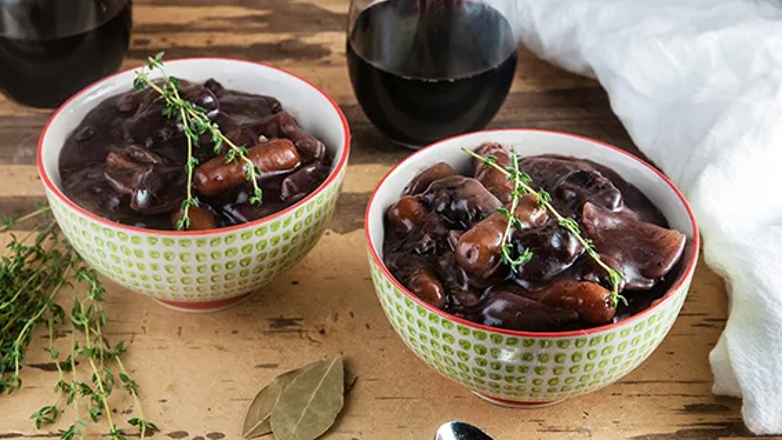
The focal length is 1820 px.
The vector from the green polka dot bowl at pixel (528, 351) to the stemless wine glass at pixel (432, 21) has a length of 22.8 centimetres.
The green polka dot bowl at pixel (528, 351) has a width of 13.2 centimetres.
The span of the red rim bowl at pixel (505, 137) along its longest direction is 15.3 centimetres.
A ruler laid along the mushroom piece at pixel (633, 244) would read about 4.5 centimetres.
